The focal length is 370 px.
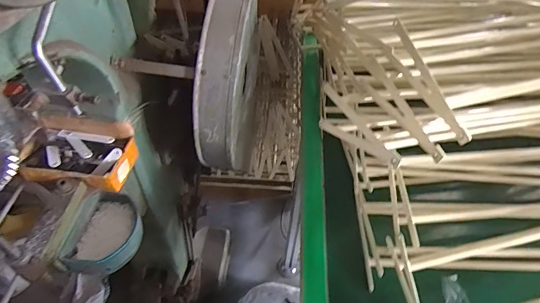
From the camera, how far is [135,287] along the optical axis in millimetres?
1292

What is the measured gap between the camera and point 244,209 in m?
1.708

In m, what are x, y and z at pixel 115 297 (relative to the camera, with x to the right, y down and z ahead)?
(-0.531, 0.503, 1.289)

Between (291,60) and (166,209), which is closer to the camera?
(166,209)

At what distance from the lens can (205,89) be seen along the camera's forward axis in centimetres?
67.5

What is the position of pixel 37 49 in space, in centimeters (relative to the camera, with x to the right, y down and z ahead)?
(-25.3, -11.1, 40.8)

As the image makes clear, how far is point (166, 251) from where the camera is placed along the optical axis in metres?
1.274

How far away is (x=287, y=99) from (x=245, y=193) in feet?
1.741

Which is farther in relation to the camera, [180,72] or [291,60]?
[291,60]

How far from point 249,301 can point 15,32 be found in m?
1.130

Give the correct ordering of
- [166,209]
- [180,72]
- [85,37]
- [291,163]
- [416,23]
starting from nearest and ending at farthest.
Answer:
[85,37] → [180,72] → [416,23] → [166,209] → [291,163]

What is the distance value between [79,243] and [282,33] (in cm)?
87.4

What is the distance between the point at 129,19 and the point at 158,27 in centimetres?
55.8

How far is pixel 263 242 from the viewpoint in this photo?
1600mm

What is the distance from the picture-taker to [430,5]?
0.853 m

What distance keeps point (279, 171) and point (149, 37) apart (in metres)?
0.822

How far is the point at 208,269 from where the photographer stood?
4.618ft

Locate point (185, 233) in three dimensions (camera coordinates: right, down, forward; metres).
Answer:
(-0.274, 0.268, 1.213)

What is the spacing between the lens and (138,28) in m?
0.710

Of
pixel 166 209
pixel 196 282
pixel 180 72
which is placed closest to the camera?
pixel 180 72

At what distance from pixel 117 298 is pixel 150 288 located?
4.71 inches

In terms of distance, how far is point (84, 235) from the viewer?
71.0 cm
